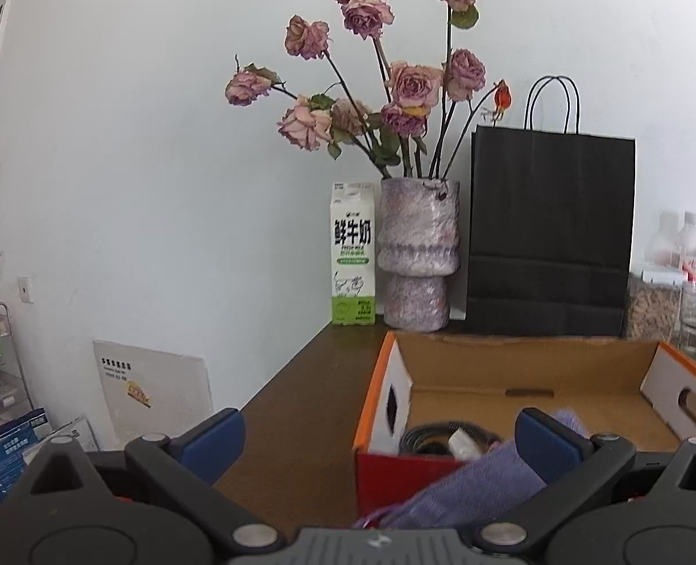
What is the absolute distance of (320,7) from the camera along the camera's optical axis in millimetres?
708

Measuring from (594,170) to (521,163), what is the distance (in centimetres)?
11.4

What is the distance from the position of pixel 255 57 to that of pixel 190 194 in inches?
12.70

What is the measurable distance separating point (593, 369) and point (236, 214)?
0.709 meters

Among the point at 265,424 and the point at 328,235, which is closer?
the point at 265,424

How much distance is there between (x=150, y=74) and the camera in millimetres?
844

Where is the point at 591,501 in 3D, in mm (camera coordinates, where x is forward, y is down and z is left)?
(64, 42, -47)

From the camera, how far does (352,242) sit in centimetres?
68.7

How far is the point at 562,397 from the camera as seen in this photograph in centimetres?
42.9

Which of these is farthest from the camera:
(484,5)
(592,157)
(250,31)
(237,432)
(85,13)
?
(85,13)

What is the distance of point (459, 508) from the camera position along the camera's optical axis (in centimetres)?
22.8

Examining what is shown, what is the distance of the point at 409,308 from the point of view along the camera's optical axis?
2.203 feet

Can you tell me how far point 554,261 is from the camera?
0.586 metres

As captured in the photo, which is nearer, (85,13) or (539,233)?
(539,233)

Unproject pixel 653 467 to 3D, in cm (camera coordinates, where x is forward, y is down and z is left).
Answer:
(7.3, 4.3, -7.1)

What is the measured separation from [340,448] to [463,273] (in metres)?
0.416

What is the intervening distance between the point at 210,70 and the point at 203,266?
0.430 meters

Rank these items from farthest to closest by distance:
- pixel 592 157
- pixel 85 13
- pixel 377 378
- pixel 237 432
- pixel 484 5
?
pixel 85 13, pixel 484 5, pixel 592 157, pixel 377 378, pixel 237 432

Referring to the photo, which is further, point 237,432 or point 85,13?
point 85,13

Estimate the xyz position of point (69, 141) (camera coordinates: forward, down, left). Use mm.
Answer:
(961, -405, 790)

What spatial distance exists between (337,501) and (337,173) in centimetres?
60.2

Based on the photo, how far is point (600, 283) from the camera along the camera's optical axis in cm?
56.4

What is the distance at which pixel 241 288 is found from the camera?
2.897ft
